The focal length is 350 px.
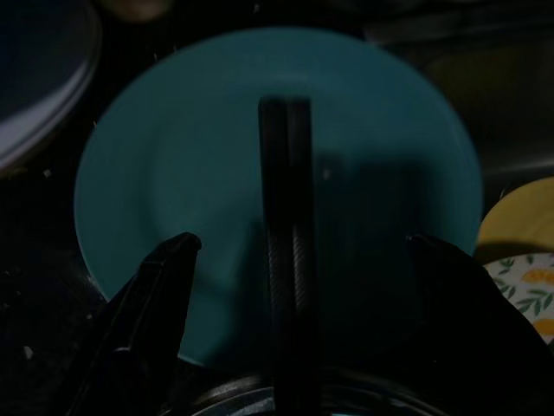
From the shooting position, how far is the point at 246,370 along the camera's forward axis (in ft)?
0.476

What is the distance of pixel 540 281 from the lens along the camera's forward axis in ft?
0.606

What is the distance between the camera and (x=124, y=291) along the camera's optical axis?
0.263ft

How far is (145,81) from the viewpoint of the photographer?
218 millimetres

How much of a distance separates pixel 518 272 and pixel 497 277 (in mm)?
11

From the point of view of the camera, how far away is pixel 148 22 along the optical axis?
0.907 feet

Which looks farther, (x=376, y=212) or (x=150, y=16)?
(x=150, y=16)

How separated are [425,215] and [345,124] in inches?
2.89

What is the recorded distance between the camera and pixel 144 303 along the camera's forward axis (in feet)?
0.246

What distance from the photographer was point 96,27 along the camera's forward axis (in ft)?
0.834

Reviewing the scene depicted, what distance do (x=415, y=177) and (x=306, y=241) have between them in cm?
11.6

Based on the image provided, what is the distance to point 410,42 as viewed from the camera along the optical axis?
0.277m

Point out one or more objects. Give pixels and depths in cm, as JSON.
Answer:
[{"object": "blue plate", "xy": [208, 156], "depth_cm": 20.8}]

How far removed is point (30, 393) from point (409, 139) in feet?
0.765

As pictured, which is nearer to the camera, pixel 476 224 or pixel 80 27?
pixel 476 224

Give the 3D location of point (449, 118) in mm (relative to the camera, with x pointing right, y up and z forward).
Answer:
(94, 49, 197)

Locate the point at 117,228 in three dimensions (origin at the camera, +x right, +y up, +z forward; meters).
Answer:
(-0.085, -0.012, 0.184)

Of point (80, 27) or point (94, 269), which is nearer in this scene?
point (94, 269)
